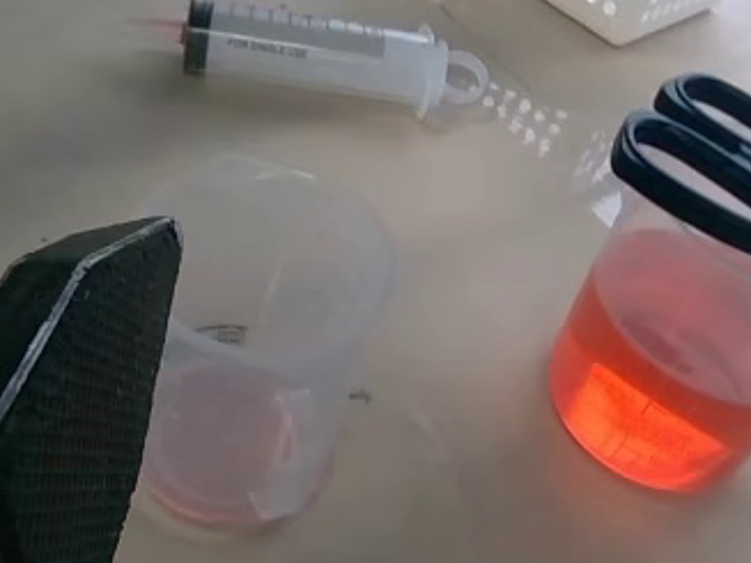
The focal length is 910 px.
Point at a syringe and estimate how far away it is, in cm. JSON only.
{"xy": [230, 37], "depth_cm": 40.4}
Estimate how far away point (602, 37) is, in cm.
55.3
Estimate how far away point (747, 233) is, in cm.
25.5
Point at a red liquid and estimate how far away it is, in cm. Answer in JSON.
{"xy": [669, 366], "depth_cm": 28.3}
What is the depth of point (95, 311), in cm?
7.8
